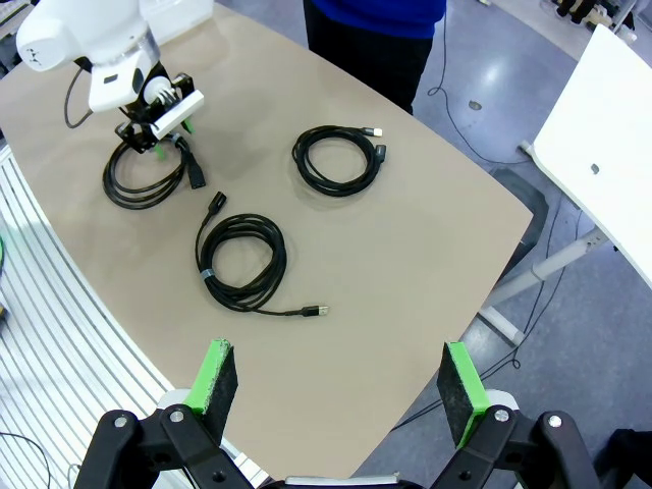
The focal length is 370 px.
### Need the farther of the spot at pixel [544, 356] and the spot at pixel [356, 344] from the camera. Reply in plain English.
Looks like the spot at pixel [544, 356].

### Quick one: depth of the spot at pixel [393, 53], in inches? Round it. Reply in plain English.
30 inches.

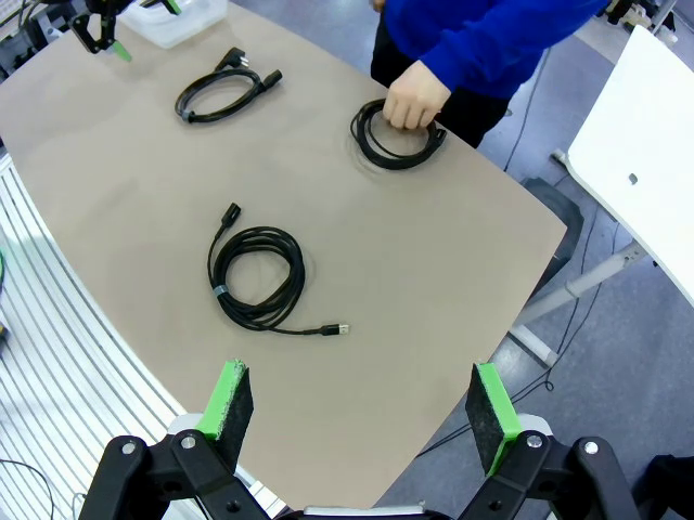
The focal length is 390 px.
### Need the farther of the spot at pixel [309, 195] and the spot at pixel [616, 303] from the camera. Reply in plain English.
Looks like the spot at pixel [616, 303].

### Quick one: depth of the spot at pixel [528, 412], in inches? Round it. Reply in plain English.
53 inches.

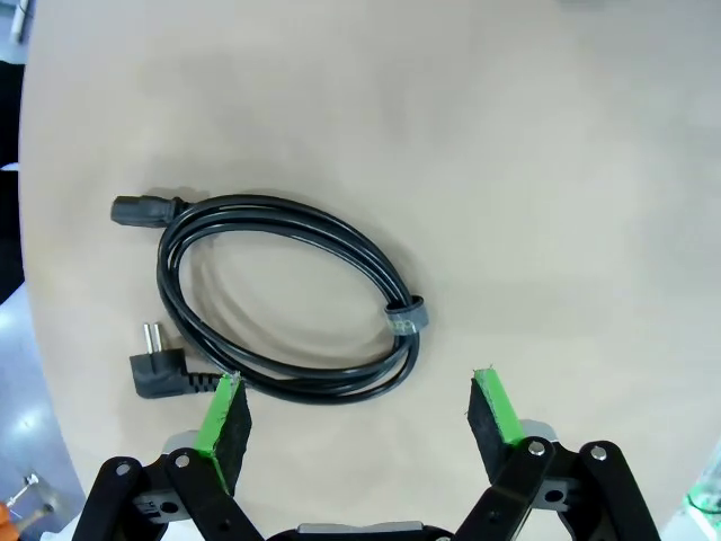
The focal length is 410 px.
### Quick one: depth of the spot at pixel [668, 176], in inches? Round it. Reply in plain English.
7 inches.

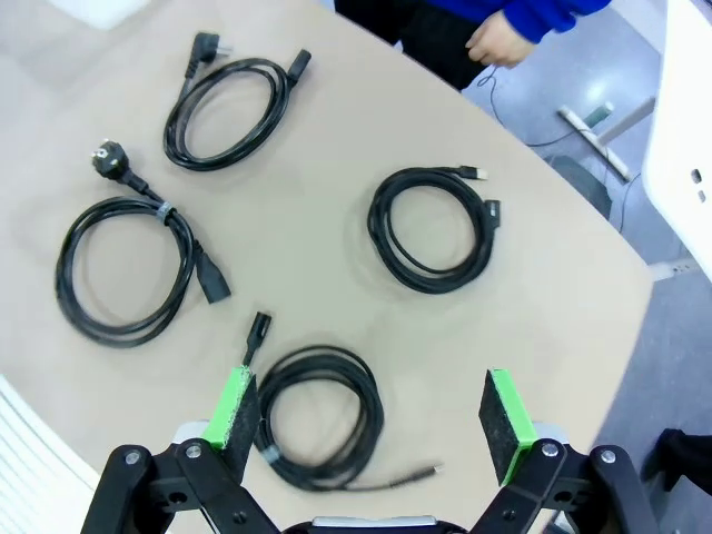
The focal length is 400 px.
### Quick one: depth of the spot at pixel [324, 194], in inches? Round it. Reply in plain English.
16 inches.

